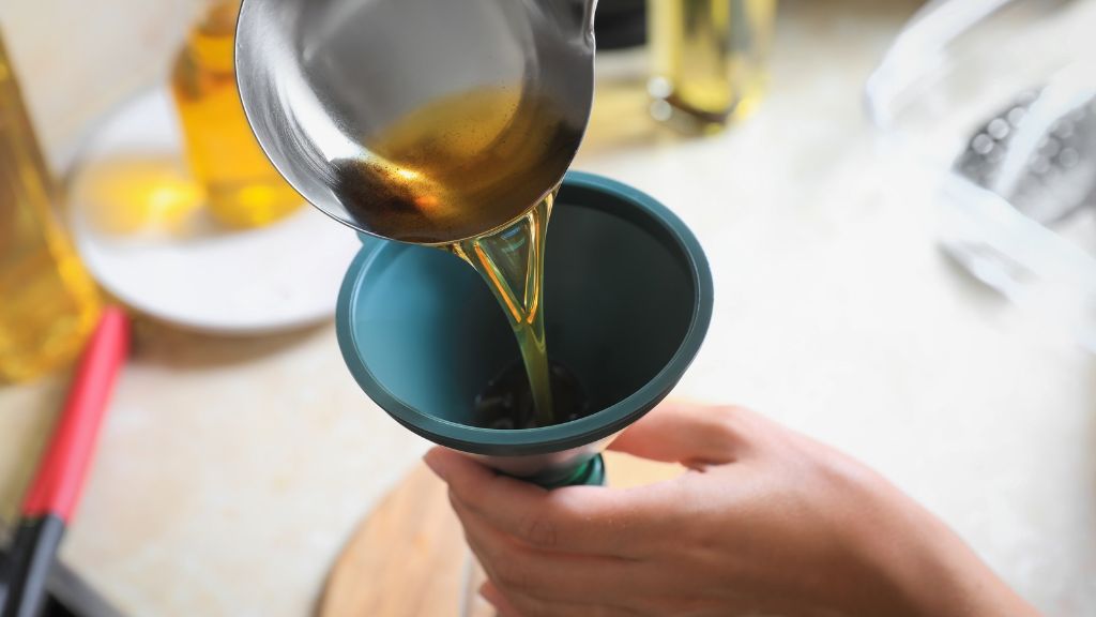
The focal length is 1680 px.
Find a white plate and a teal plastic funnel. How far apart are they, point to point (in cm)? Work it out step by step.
White plate: at (184, 239), depth ≈ 76.8 cm
Teal plastic funnel: at (587, 317), depth ≈ 59.6 cm
Offset in the image plane ≈ 18.3 cm
Depth offset = 76.8 - 59.6 = 17.2 cm
Distance = √(offset in the image plane² + depth offset²) = √(18.3² + 17.2²) = 25.1 cm
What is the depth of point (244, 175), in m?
0.764
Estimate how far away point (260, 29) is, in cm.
49.5
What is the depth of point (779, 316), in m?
0.729
